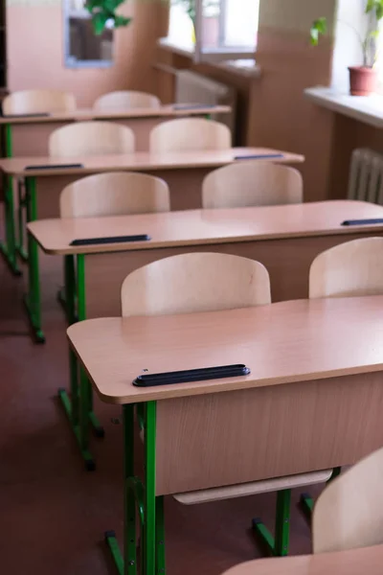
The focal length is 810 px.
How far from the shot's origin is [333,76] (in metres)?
4.77

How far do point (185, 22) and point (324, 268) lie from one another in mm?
5337

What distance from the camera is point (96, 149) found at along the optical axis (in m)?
4.43

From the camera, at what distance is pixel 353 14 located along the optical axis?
459 centimetres

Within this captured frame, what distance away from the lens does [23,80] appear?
716cm

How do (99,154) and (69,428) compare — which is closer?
(69,428)

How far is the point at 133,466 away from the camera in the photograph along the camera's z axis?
219cm

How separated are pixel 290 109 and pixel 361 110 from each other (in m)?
1.14

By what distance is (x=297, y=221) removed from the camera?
3.32 m

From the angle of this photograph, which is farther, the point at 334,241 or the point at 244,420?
the point at 334,241

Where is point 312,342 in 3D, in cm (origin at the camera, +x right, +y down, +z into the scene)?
(32, 15, 216)

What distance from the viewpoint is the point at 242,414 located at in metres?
2.01

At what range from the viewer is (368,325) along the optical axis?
2301 millimetres

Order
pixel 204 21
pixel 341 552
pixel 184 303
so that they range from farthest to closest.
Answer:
1. pixel 204 21
2. pixel 184 303
3. pixel 341 552

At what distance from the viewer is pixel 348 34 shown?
4.66 m

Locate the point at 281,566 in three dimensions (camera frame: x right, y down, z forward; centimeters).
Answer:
(15, 46, 134)

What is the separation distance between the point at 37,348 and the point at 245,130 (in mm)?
2926

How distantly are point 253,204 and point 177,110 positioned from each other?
1.85 meters

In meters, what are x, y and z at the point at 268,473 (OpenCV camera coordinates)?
(0.20, 0.47, 2.06)

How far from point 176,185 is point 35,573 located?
2.48m

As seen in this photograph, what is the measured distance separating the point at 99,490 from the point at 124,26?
17.6 ft

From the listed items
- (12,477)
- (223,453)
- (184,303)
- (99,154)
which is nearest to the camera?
(223,453)

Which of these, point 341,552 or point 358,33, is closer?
point 341,552
